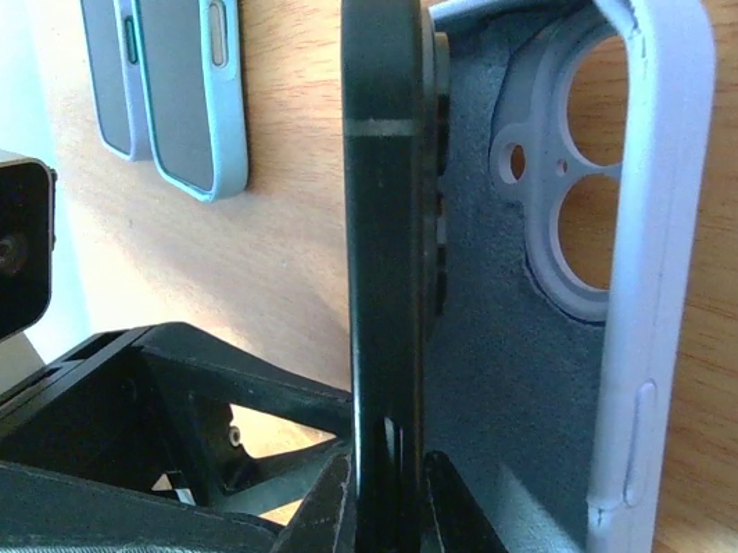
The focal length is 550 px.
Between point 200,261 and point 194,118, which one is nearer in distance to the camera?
point 194,118

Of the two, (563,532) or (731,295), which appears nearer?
(731,295)

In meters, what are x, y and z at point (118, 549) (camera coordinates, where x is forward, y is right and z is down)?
(0.096, -0.044, 0.048)

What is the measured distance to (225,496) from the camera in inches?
6.59

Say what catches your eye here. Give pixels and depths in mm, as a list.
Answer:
- pale lavender phone case (638, 277): 62 mm

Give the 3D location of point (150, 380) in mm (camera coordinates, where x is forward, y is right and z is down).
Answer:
(160, -64, 30)

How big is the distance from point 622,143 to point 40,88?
58.1 centimetres

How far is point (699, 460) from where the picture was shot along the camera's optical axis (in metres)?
0.083

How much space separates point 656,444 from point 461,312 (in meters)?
0.048

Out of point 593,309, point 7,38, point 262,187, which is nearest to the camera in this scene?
point 593,309

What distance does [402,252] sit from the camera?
63mm

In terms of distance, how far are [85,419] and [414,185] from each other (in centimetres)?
12.1

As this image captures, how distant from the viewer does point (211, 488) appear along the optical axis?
6.60 inches

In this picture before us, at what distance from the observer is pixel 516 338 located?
0.332 ft

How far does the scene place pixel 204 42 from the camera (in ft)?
0.555

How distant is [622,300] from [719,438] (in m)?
0.035

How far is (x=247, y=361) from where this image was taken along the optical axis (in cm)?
15.8

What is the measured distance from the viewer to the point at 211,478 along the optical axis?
0.546ft
